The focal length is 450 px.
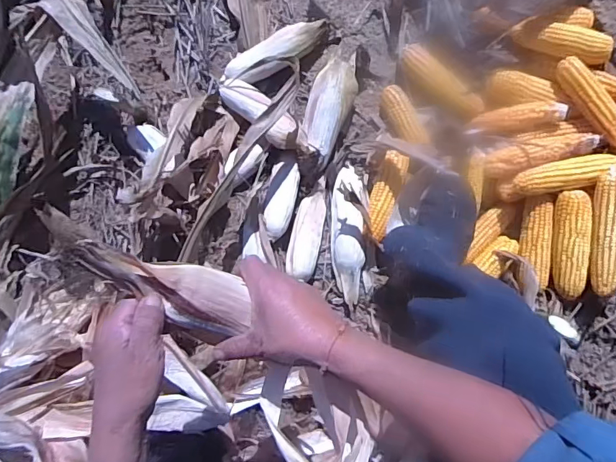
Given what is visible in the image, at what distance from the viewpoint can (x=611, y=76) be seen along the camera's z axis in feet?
2.469

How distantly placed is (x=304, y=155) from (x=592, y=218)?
486 mm

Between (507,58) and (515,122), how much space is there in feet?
0.442

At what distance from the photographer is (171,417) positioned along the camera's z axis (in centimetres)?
61.0

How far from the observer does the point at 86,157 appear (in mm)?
855

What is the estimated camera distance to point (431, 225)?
77.5 centimetres

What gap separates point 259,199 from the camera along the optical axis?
2.772 ft

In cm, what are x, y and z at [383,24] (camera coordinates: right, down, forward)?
(15.0, -40.9, 89.1)

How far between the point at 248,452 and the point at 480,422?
556 millimetres

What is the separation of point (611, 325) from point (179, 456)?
71.5cm

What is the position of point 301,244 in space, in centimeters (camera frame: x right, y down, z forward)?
(-1.2, 2.6, 82.3)

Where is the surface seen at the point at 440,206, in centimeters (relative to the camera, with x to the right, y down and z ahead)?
(22.8, -4.2, 77.2)

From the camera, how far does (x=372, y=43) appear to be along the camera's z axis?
0.893m

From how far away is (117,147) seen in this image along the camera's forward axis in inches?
35.09

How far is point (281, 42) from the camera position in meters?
0.835

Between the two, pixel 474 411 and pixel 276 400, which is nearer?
pixel 474 411

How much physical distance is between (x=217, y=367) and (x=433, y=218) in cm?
44.8

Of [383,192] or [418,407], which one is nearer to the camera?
[418,407]

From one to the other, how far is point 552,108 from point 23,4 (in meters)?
0.986

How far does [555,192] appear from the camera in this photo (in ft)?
2.431

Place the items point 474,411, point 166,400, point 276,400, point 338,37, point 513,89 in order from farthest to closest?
point 338,37 > point 513,89 > point 166,400 > point 276,400 > point 474,411

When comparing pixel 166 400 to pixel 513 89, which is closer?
pixel 166 400

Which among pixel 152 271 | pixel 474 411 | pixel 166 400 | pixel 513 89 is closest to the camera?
pixel 474 411
